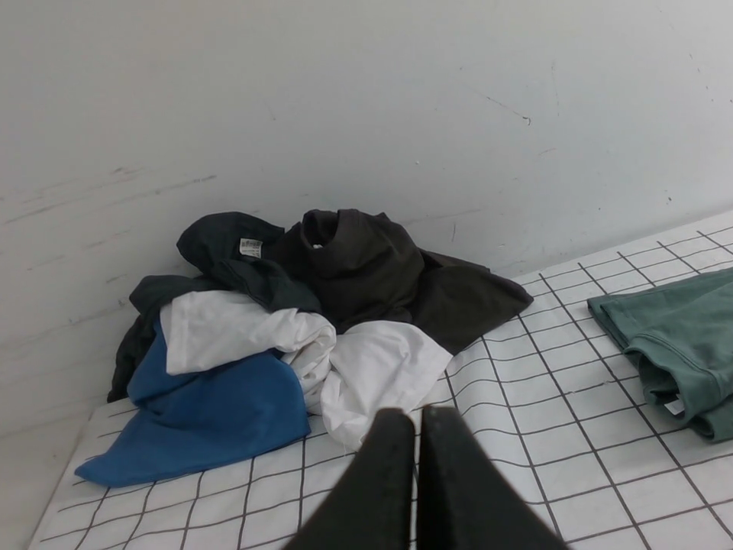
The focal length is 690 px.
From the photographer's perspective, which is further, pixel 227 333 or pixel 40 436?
pixel 40 436

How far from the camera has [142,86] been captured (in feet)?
2.402

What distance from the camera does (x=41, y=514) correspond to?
0.680m

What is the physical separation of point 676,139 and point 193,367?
597 mm

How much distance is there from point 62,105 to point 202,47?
0.159 meters

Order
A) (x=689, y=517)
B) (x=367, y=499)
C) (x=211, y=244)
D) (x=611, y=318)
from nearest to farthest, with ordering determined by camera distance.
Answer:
1. (x=367, y=499)
2. (x=689, y=517)
3. (x=611, y=318)
4. (x=211, y=244)

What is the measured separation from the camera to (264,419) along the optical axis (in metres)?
0.650

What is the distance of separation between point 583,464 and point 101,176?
579 mm

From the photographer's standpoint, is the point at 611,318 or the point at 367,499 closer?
the point at 367,499

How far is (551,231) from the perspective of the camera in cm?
82.7

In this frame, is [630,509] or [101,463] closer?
[630,509]

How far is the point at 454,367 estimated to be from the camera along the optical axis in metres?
0.677

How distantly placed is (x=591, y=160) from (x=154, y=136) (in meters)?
0.490

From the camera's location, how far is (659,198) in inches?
32.44

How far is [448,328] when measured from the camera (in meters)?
0.704

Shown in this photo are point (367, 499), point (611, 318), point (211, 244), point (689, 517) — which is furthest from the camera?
point (211, 244)

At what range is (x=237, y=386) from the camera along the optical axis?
0.672 metres

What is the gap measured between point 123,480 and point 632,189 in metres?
0.640

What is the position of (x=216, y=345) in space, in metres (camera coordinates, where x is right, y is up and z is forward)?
(-0.145, -0.069, 0.677)

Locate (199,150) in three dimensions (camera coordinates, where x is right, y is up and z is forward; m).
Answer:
(-0.181, 0.136, 0.765)

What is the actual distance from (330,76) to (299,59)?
36mm

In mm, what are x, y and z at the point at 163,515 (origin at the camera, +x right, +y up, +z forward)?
(-172, -205, 596)

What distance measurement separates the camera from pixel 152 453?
690 mm
